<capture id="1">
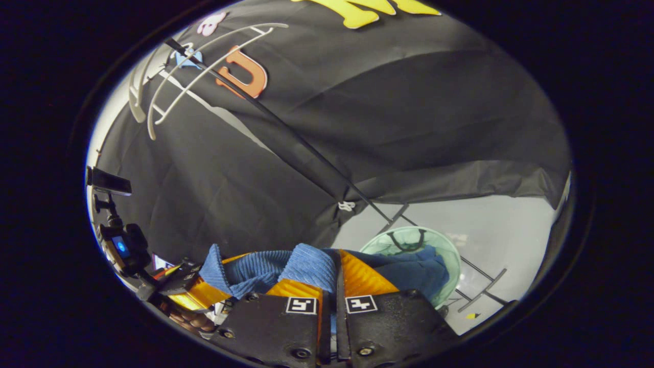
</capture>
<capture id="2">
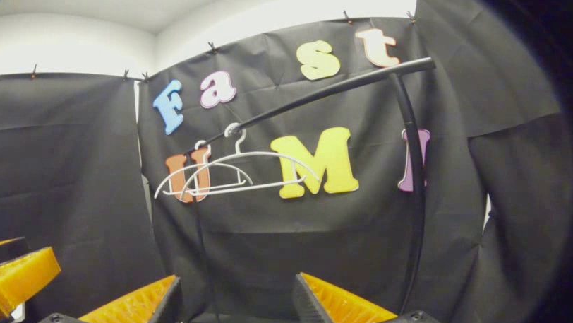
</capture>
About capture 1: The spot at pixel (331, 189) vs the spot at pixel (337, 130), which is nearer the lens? The spot at pixel (337, 130).
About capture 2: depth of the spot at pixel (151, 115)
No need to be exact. Roughly 115 cm.
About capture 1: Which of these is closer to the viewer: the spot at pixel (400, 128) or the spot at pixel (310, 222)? The spot at pixel (400, 128).
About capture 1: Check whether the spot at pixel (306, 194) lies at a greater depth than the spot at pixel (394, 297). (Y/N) Y.
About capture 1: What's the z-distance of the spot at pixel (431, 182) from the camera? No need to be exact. Roughly 78 cm.
